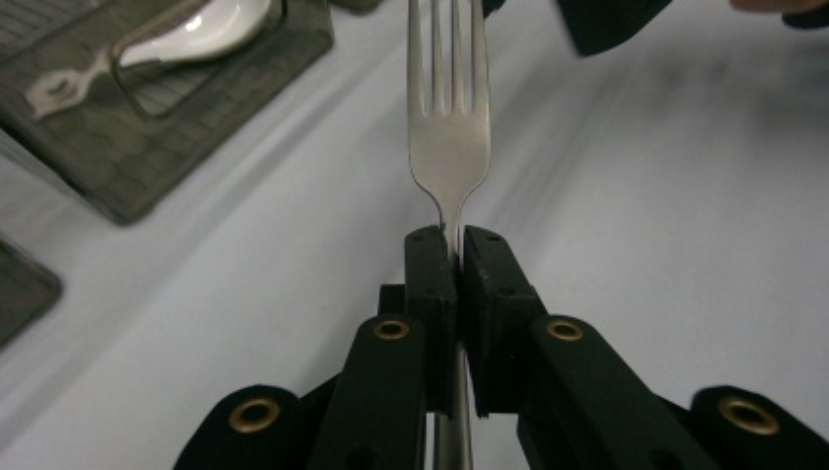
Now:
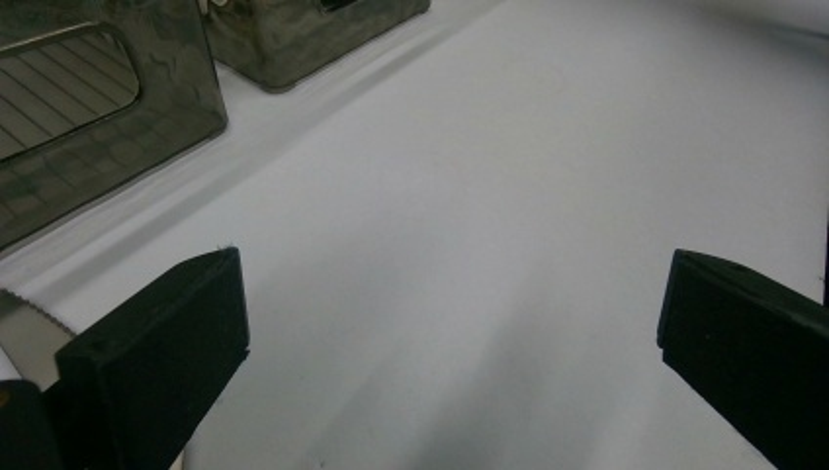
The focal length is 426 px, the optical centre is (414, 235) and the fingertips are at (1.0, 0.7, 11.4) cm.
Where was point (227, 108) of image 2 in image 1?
[60, 270]
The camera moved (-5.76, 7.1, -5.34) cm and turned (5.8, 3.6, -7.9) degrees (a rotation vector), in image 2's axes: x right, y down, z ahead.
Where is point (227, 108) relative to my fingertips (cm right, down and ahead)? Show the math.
Match in image 1: (60, 270)
Lens distortion: small
With the camera's turn undone = (60, 270) rotated by (-5.8, -3.6, 7.9) degrees = (4, 263)
Shift in x = 4 - 227 = -223 px
Pixels from centre = 4 - 414 = -410 px
Depth = (focal length * move right - pixels from centre * move ahead) / shift = (426 * (-5.76) - (-410) * (-5.34)) / (-223) = (-2453.76 - 2189.4) / (-223) = -4643.16 / (-223) = 20.8 cm
Right of the camera = (x - centre x) * depth / focal length = (227 - 414) * 20.8 / 426 = -9.1 cm
Down from the camera = (y - centre y) * depth / focal length = (108 - 235) * 20.8 / 426 = -6.2 cm
Offset = (right, down, depth) - fingertips = (-9.1, -6.2, 20.8) - (1.0, 0.7, 11.4) = (-10.1, -6.9, 9.4) cm
Would the fingertips close on that exact spot? no
